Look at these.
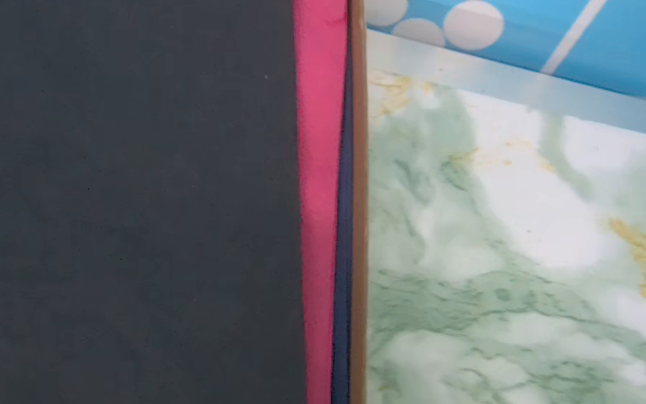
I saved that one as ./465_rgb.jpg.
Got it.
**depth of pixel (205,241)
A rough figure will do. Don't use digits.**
ninety-six millimetres

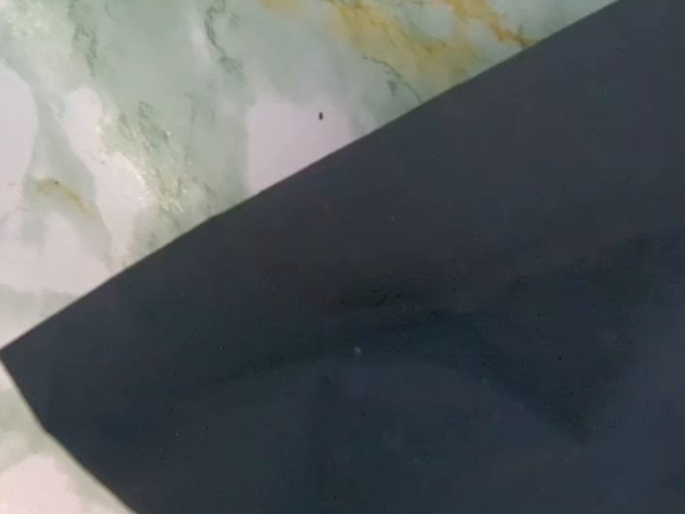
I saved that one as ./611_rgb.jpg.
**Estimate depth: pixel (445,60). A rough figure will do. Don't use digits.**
one hundred ninety-six millimetres

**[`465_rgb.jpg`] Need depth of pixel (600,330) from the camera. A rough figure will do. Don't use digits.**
one hundred sixty millimetres

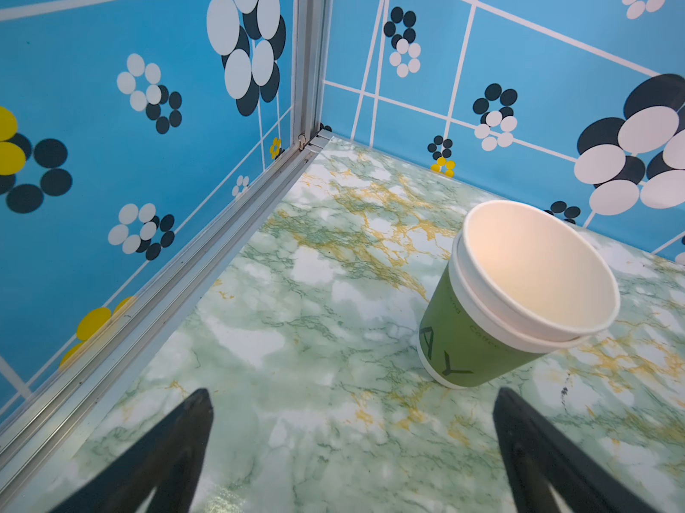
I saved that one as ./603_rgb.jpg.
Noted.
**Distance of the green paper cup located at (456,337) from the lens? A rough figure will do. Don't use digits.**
one hundred ninety millimetres

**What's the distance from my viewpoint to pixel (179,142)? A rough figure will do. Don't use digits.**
two hundred seventy millimetres

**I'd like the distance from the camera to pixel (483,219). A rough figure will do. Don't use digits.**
one hundred eighty-six millimetres

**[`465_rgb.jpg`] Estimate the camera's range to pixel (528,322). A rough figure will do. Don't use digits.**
one hundred fifty-nine millimetres

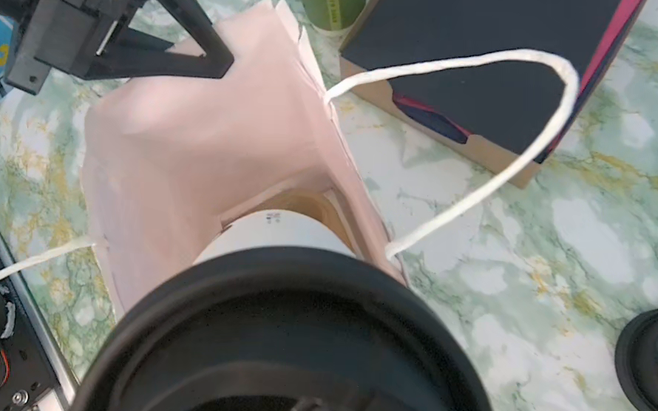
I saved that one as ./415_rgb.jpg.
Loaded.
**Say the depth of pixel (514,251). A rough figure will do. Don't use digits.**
four hundred seventy-three millimetres

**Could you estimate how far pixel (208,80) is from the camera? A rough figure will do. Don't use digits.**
two hundred ninety-two millimetres

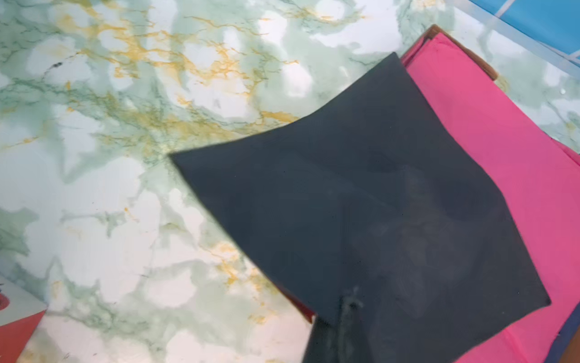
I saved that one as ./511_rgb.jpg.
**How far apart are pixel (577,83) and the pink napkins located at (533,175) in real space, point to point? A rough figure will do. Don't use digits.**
one hundred thirty-nine millimetres

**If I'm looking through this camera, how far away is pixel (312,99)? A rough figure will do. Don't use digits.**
two hundred seventy-one millimetres

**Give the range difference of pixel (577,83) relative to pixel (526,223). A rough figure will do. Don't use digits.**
forty-nine millimetres

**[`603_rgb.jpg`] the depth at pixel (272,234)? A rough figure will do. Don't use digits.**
three hundred twelve millimetres

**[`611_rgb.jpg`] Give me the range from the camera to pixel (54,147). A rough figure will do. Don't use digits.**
one hundred seventy-five millimetres

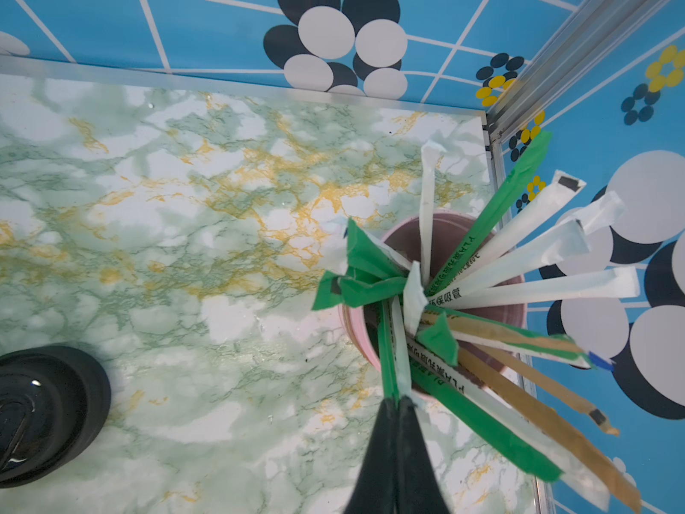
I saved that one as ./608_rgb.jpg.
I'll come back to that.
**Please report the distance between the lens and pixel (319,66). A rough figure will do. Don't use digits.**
three hundred five millimetres

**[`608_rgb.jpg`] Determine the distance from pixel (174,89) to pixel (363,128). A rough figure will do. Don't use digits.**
one hundred eighty-eight millimetres

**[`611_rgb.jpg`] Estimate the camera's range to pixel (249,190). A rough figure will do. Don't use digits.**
one hundred eighty-eight millimetres

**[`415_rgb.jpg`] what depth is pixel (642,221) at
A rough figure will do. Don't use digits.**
four hundred seventy-six millimetres

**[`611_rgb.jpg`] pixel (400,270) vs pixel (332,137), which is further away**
pixel (332,137)

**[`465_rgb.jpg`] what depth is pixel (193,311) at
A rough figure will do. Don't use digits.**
ninety-three millimetres

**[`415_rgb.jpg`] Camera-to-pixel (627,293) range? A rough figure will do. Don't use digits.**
four hundred fifty-eight millimetres

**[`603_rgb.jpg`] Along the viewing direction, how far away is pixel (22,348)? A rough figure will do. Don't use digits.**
two hundred eight millimetres

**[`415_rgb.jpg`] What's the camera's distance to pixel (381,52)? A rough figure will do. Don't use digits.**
four hundred eighty-five millimetres

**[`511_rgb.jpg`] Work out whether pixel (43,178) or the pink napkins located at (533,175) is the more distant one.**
pixel (43,178)

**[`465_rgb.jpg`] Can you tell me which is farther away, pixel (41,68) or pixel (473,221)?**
pixel (473,221)

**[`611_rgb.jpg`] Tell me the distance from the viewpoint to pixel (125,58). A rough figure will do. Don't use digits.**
one hundred seventy-six millimetres

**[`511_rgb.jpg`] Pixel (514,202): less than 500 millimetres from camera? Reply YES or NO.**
YES

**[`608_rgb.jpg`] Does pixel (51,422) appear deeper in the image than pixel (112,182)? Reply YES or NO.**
NO

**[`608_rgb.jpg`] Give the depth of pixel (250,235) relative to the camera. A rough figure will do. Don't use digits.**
two hundred ninety-three millimetres

